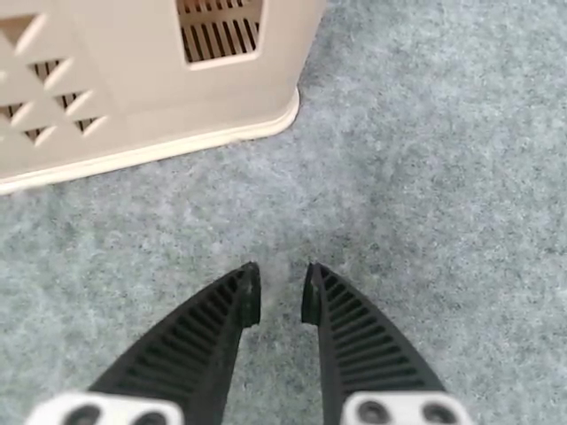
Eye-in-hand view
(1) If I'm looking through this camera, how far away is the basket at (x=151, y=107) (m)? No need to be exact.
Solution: Around 0.13 m
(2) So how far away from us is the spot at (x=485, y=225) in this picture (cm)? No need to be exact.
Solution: Around 18 cm
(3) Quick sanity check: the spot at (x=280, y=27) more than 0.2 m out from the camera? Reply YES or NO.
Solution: NO
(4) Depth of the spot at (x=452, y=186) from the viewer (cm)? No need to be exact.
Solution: Around 18 cm
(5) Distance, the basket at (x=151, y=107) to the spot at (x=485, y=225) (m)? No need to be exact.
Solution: Around 0.15 m
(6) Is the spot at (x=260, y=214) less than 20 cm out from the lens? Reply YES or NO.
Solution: YES
